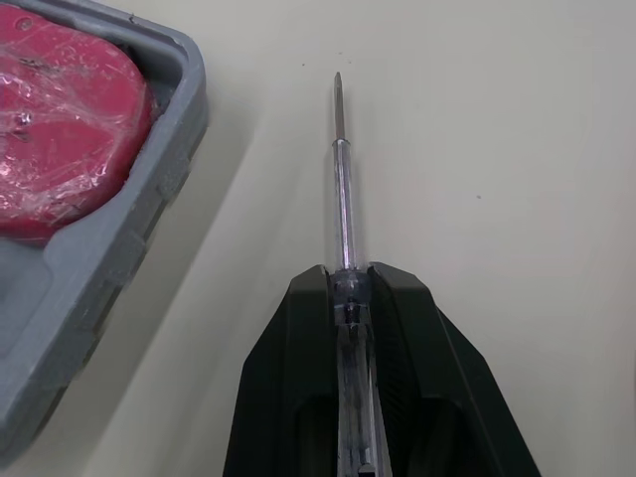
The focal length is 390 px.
How far does the camera sit from point (489, 381)?

about 0.063 meters

How much distance lies between point (461, 225) and point (250, 198), point to point?

about 0.060 meters

Let me know the depth of point (37, 294).

about 0.092 meters

